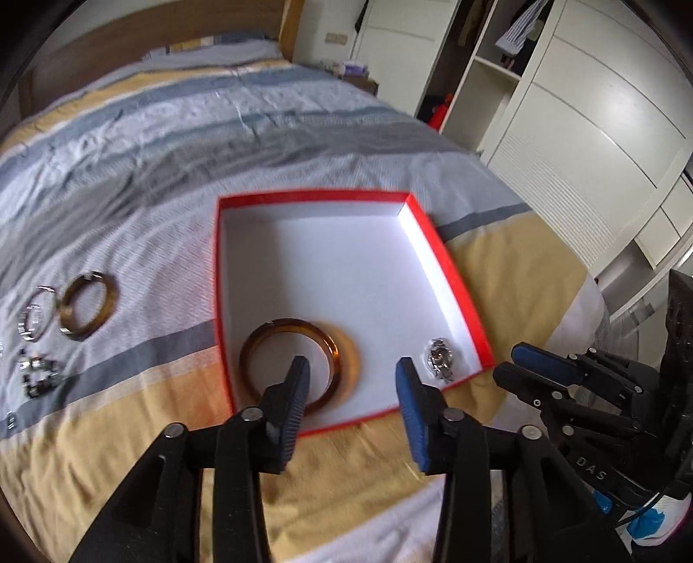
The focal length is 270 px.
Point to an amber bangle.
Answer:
(334, 347)

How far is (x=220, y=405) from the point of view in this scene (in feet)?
0.53

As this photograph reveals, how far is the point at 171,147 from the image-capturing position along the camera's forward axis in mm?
327

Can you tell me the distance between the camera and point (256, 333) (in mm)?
190

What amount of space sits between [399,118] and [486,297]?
0.55m

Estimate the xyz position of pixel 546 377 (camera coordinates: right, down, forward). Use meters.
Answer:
(0.135, 0.057, 0.144)

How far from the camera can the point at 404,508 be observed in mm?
137

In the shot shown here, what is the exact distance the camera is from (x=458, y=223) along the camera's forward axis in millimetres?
329

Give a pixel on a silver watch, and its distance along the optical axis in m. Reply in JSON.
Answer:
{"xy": [440, 360], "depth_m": 0.219}

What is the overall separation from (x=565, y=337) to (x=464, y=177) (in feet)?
1.09

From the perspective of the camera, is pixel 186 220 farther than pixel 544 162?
No

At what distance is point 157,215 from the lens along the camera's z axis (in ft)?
0.78

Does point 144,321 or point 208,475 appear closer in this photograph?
point 208,475

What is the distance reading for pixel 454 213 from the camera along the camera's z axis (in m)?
0.34

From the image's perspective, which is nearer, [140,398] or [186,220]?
[140,398]

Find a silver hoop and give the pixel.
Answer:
(37, 316)

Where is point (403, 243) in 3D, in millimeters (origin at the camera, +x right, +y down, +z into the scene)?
(57, -57, 289)

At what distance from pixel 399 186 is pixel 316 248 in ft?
0.59

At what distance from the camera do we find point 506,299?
0.910ft

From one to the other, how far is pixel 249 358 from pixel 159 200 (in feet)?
0.79

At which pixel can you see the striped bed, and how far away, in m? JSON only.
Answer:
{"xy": [173, 143], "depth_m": 0.335}

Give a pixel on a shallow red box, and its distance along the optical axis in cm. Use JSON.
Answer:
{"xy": [451, 277], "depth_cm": 24.3}
